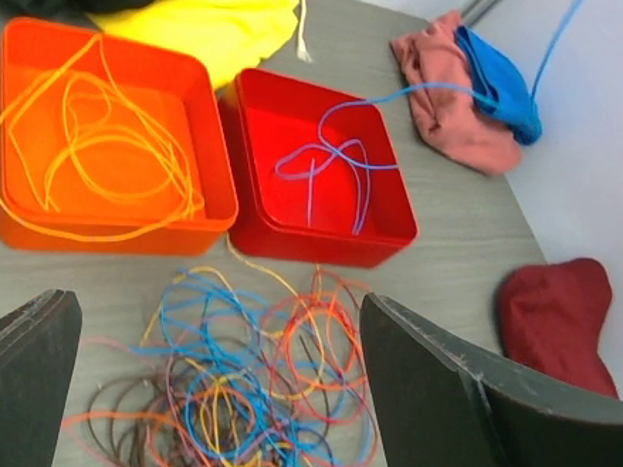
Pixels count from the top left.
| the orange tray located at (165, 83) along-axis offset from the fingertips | 38.8 cm |
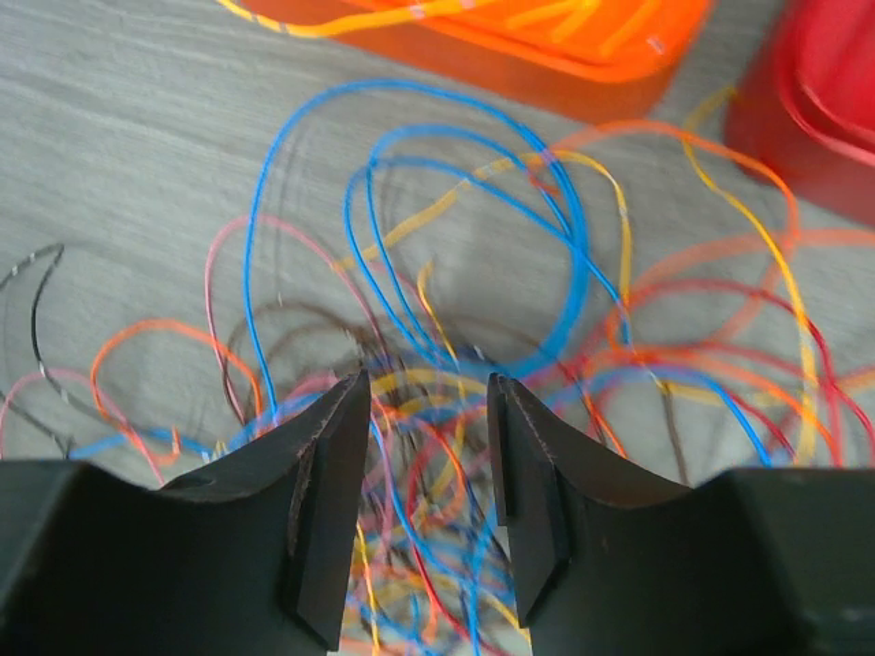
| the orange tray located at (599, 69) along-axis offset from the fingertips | 5.9 cm |
